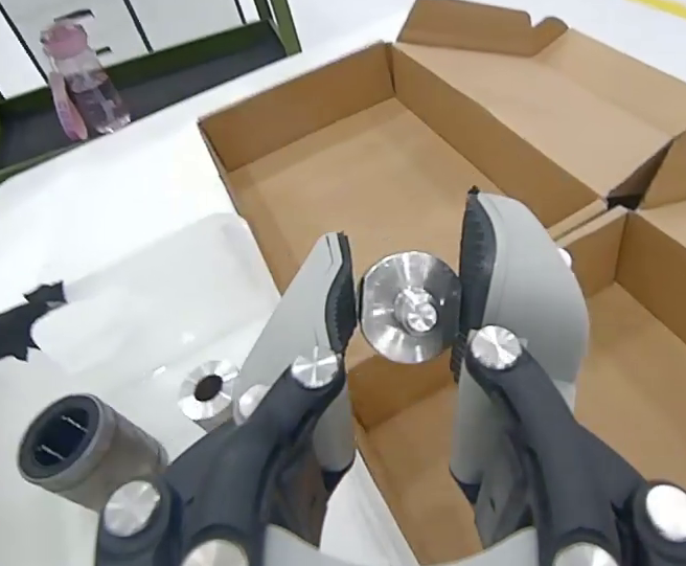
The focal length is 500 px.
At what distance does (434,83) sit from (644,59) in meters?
1.473

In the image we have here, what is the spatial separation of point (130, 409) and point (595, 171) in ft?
1.220

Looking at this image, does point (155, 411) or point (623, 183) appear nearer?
point (623, 183)

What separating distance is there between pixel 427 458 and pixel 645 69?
0.473 metres

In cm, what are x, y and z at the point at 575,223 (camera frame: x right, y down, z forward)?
(14.3, -3.6, 29.6)

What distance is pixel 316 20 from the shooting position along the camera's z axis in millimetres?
2181

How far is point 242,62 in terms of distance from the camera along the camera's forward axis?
1142 millimetres

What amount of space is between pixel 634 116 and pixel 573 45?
0.151 meters

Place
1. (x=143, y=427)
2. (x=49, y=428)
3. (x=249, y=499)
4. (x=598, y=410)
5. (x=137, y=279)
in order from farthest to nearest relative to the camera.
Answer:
1. (x=143, y=427)
2. (x=137, y=279)
3. (x=49, y=428)
4. (x=598, y=410)
5. (x=249, y=499)

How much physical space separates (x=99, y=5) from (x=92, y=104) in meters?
0.991

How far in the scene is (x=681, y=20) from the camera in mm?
1575

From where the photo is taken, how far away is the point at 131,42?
1.849 m

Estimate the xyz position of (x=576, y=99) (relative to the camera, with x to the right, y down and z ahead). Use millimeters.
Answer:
(228, -181, 456)

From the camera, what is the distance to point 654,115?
0.453m

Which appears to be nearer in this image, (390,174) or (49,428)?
(49,428)

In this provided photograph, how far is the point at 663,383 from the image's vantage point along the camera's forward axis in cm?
28.5

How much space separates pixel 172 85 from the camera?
44.60 inches

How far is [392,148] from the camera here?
1.620ft

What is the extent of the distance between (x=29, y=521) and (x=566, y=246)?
37.1 centimetres

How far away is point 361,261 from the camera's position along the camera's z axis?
414mm

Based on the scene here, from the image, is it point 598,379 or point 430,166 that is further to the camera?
point 430,166

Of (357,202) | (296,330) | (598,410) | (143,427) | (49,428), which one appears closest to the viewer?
(296,330)

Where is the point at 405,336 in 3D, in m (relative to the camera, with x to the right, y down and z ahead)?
(0.014, 0.013, 0.118)
